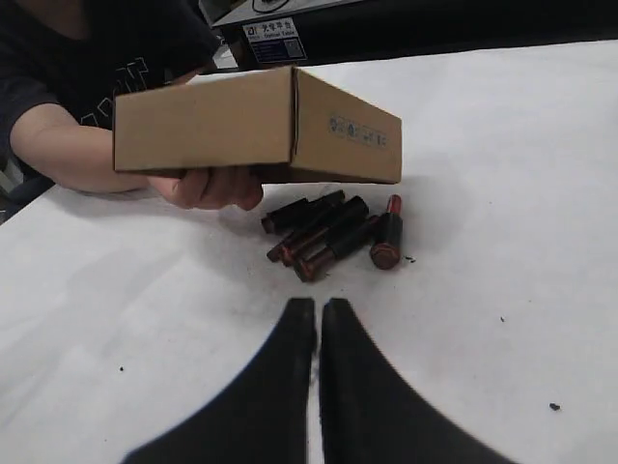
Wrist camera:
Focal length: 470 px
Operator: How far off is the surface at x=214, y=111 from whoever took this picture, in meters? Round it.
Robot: 0.23 meters
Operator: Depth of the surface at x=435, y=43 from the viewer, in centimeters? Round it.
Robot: 67 centimeters
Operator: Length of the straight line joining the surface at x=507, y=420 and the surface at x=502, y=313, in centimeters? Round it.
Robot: 6 centimeters
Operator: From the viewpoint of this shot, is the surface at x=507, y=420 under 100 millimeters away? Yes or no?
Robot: no
